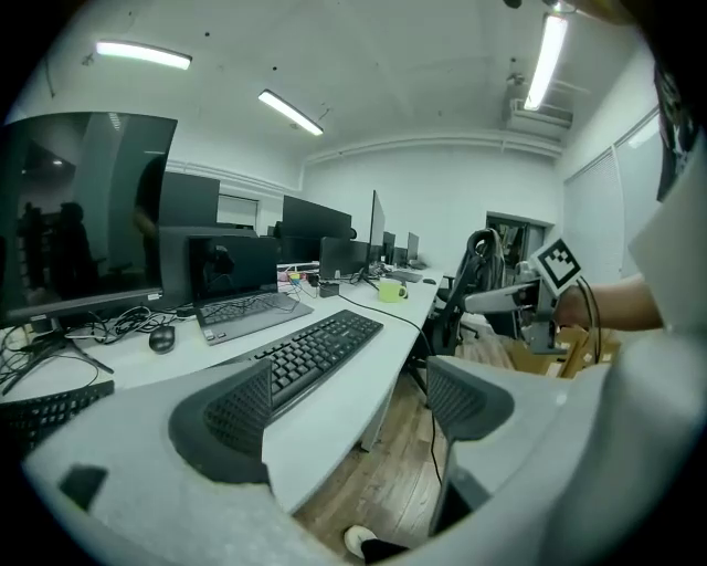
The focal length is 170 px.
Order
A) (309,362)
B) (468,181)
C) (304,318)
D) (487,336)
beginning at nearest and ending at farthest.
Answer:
(309,362) < (304,318) < (487,336) < (468,181)

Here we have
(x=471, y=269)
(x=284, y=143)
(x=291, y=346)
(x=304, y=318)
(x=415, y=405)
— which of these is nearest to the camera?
(x=291, y=346)

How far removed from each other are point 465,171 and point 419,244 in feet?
4.887

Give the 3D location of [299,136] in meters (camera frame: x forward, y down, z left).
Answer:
(2.822, -3.060, 1.139)

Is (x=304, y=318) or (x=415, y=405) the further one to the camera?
(x=415, y=405)

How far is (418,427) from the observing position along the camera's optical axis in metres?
0.782

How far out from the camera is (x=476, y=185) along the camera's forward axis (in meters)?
2.116

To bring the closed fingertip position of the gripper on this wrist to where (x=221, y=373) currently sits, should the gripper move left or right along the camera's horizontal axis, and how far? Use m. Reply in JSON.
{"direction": "left", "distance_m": 0.060}

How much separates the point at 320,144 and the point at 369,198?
1.793 m

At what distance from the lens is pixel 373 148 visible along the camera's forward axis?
2666 millimetres

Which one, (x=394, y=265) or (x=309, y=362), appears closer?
(x=309, y=362)

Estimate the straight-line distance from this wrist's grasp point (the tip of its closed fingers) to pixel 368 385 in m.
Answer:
0.192

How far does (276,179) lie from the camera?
3011 mm

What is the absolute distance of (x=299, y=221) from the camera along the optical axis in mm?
922

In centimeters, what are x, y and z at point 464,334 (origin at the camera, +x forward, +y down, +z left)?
(195.6, 74.1, -150.3)

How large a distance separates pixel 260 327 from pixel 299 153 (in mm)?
4338

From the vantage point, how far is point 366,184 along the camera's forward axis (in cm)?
299.8

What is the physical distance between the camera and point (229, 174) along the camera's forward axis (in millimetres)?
2156

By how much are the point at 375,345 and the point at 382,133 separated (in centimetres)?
369.9

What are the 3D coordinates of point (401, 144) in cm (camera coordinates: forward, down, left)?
(240.9, -239.6, -85.0)

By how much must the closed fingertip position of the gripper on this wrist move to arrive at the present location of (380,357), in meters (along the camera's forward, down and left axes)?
(0.223, 0.113, -0.050)

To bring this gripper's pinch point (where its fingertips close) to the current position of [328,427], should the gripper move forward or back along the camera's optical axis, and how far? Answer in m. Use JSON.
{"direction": "forward", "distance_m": 0.062}

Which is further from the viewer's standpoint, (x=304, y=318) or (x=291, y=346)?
(x=304, y=318)

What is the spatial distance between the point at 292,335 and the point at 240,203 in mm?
3735

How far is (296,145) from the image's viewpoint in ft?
9.946

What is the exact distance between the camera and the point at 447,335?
90.6 centimetres

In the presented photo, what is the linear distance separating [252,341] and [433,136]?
338.7cm
